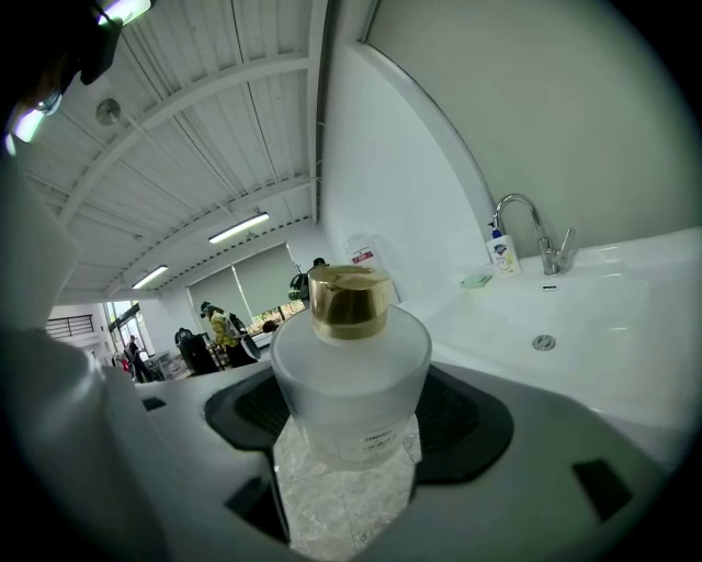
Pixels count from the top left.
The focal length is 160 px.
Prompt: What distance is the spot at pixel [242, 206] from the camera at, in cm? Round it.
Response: Approximately 237 centimeters.

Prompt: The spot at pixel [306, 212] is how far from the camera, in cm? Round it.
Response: Approximately 394 centimeters.

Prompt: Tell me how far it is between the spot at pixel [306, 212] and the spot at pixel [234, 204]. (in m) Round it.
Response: Approximately 1.87 meters.

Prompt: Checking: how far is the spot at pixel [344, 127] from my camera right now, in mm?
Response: Approximately 1162 millimeters.

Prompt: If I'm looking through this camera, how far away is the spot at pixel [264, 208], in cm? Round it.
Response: Approximately 295 centimeters.

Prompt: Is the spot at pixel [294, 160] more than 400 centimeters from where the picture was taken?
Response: No.

